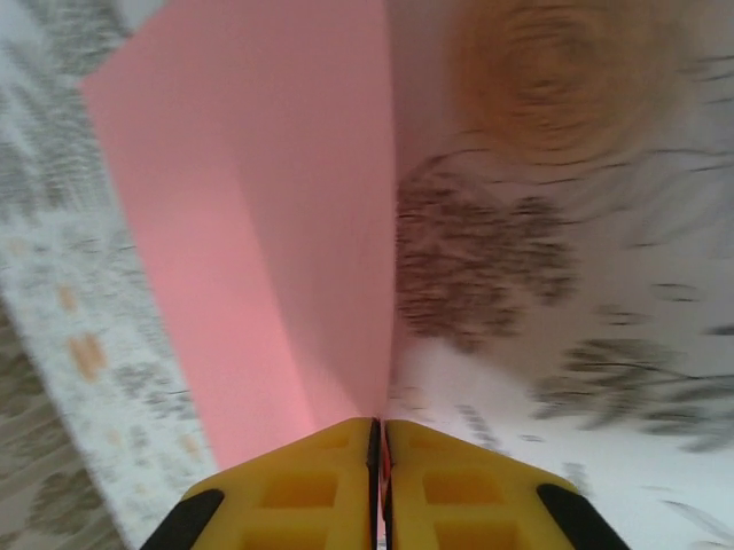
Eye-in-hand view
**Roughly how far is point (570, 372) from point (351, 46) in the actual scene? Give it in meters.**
0.088 meters

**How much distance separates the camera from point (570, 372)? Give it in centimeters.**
9.6 centimeters

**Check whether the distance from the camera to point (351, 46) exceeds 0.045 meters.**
Yes

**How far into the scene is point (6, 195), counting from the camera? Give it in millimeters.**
296 millimeters

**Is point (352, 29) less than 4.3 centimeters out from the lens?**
No

